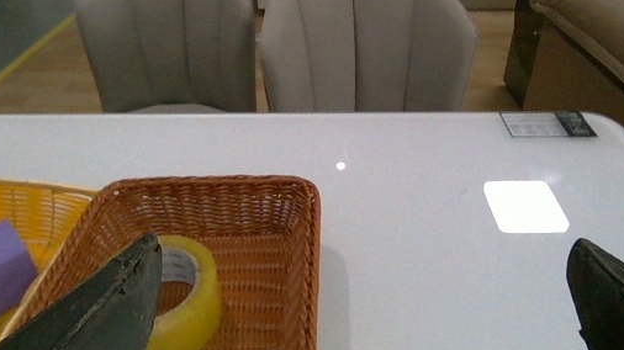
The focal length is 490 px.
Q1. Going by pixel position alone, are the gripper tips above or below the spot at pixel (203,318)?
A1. above

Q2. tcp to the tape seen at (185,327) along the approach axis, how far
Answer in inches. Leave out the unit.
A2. 8

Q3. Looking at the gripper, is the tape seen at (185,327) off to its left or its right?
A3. left

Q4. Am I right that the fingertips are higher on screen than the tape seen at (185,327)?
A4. yes

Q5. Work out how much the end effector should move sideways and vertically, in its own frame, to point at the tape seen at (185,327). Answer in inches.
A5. 5 left; 11 down

